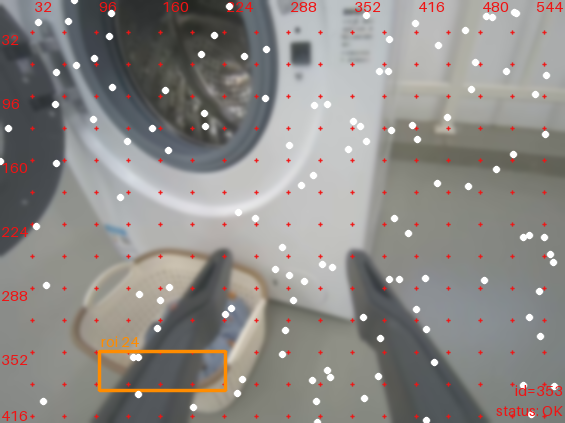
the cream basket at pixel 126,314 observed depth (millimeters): 514
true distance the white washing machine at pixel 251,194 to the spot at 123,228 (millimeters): 343
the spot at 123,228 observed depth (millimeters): 619
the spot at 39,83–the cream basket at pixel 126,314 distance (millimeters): 392
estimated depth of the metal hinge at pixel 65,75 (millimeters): 431
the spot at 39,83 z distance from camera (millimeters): 408
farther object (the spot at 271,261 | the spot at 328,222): spot at 271,261
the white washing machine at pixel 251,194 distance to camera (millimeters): 448
